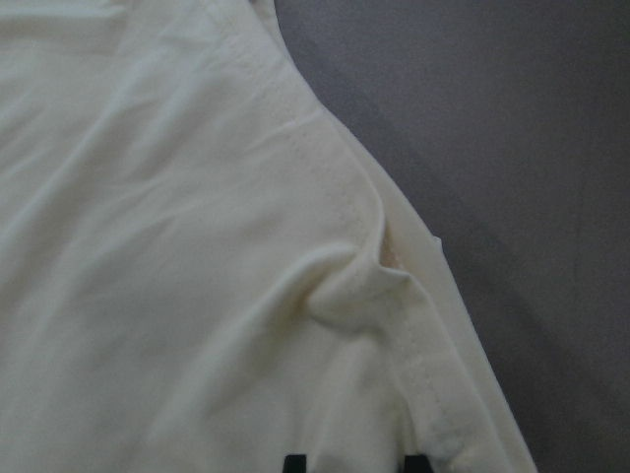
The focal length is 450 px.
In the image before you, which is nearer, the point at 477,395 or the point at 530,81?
the point at 477,395

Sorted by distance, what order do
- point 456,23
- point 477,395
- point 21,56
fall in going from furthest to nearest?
point 21,56 > point 456,23 > point 477,395

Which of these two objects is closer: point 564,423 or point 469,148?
point 564,423

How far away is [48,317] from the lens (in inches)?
7.40

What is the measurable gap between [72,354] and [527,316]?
17.6 cm

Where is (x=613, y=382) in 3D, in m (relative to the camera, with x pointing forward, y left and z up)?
(0.150, -0.099, -0.049)

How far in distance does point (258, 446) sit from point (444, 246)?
9.9cm

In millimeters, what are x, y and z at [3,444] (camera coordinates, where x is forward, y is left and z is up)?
(175, 121, -81)

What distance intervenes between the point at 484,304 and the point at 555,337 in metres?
0.03

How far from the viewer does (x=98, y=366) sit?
0.18 metres

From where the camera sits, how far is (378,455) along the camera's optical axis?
0.15 m

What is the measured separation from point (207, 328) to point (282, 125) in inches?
3.47

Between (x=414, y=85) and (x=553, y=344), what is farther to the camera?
(x=414, y=85)

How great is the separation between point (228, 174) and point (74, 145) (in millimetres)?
78

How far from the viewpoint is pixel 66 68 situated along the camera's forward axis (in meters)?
0.22

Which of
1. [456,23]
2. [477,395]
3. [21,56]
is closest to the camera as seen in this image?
[477,395]

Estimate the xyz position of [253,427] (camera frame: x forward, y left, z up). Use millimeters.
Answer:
(161, 22, -68)

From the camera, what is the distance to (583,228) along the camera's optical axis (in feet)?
0.54

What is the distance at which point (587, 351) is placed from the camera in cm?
15.5

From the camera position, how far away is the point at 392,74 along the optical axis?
0.649ft

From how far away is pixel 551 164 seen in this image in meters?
0.17

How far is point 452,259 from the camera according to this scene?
0.17m

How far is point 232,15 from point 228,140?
0.06 metres
